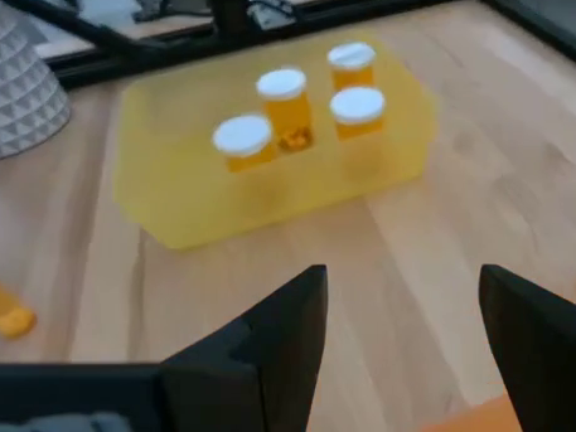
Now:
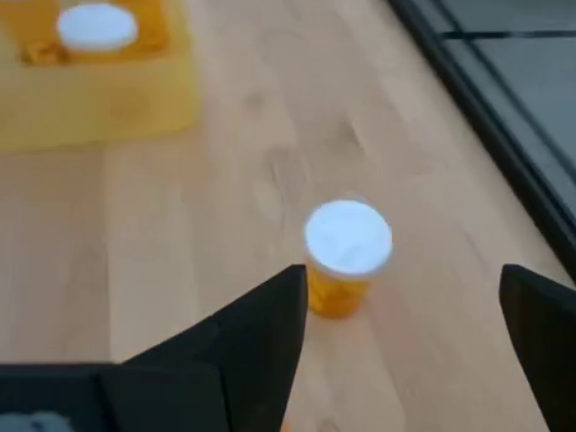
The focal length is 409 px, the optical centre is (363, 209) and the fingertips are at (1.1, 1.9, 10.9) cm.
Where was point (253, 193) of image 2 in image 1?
[500, 215]
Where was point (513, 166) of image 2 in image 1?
out of view
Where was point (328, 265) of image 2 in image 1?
out of view
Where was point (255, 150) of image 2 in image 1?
[482, 181]
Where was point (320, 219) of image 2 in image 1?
out of view
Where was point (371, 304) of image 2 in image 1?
out of view
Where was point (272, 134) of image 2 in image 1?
[491, 166]
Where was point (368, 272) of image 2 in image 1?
out of view
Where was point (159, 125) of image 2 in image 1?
[403, 174]
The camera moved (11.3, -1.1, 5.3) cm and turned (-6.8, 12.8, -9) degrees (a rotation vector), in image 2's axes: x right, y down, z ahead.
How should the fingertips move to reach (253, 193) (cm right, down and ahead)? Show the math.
In image 1: (500, 215)
Lens distortion: small
With the camera's turn undone = (500, 215) rotated by (6.8, -12.8, 9) degrees = (406, 181)
Shift in x = 406 - 253 = 153 px
Pixels from centre = 406 - 363 = 43 px
Depth = (focal length * move right - pixels from centre * move ahead) / shift = (409 * 11.3 - 43 * 5.3) / 153 = (4621.7 - 227.9) / 153 = 4393.8 / 153 = 28.7 cm
Right of the camera = (x - centre x) * depth / focal length = (253 - 363) * 28.7 / 409 = -7.7 cm
Down from the camera = (y - centre y) * depth / focal length = (193 - 209) * 28.7 / 409 = -1.1 cm
From the fingertips = (right, down, depth) - fingertips = (-7.7, -1.1, 28.7) - (1.1, 1.9, 10.9) = (-8.8, -3.0, 17.8) cm
Would the fingertips close on that exact spot? no
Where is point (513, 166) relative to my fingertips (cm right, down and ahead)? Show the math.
In image 1: out of view, so can't triangulate
Depth by eye ≈ 33.7 cm
Right of the camera = (x - centre x) * depth / focal length = (513 - 363) * 33.7 / 409 = 12.4 cm
Down from the camera = (y - centre y) * depth / focal length = (166 - 209) * 33.7 / 409 = -3.5 cm
From the fingertips = (right, down, depth) - fingertips = (12.4, -3.5, 33.7) - (1.1, 1.9, 10.9) = (11.3, -5.4, 22.8) cm
Would the fingertips close on that exact spot? no
